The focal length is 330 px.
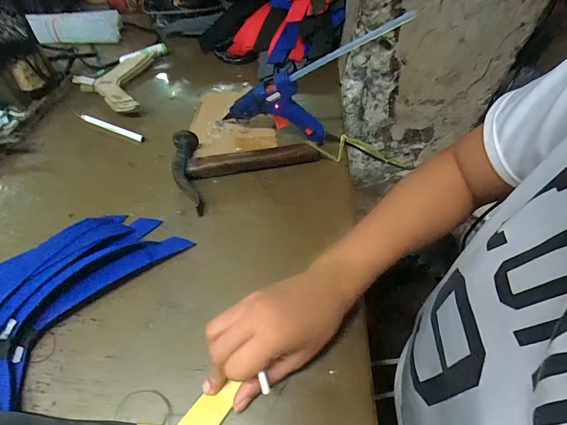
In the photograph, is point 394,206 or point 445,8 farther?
point 445,8

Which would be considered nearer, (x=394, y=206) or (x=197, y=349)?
(x=197, y=349)

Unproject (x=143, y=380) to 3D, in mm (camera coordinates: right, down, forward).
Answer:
(-117, 140, 274)

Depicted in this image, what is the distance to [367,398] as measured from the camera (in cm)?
27.1

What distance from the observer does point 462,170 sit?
33.5 cm

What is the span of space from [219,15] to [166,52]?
0.429 ft

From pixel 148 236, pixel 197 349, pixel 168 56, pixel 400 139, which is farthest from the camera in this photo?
pixel 168 56

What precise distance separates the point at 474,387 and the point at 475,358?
0.061ft

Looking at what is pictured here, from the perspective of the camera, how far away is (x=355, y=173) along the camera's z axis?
61.6 centimetres

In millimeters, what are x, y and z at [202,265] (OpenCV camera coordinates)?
(-85, 55, 343)

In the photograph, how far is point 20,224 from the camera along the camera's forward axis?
379mm

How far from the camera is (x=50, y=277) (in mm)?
309

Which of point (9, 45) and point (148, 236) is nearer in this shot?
point (148, 236)

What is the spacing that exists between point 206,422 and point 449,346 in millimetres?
198

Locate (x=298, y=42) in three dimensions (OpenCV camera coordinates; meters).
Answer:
(0.026, -0.295, 0.569)

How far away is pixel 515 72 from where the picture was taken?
44.0 centimetres

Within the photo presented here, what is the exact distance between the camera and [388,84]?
0.47 meters

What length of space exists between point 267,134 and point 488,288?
33.9 centimetres

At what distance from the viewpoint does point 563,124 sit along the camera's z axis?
22.9 centimetres

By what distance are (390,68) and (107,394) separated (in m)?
0.48

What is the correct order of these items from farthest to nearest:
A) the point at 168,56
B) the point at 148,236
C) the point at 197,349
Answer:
the point at 168,56 → the point at 148,236 → the point at 197,349

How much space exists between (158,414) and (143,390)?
0.077 feet

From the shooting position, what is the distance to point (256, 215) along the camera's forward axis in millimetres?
390
